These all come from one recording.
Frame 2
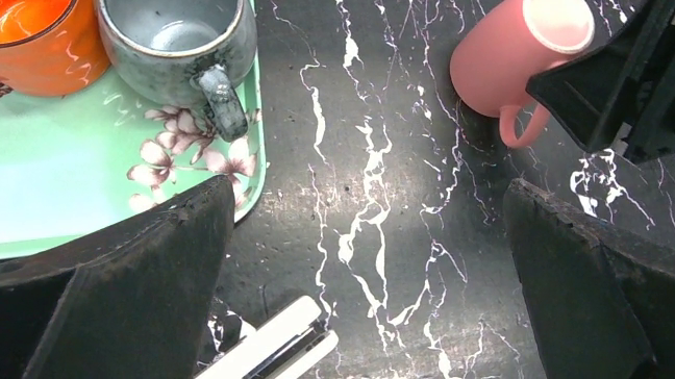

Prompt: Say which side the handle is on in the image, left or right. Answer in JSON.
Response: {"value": "left"}

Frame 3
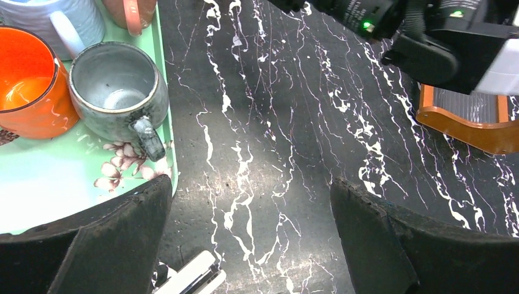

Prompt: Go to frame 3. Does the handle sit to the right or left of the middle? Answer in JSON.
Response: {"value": "left"}

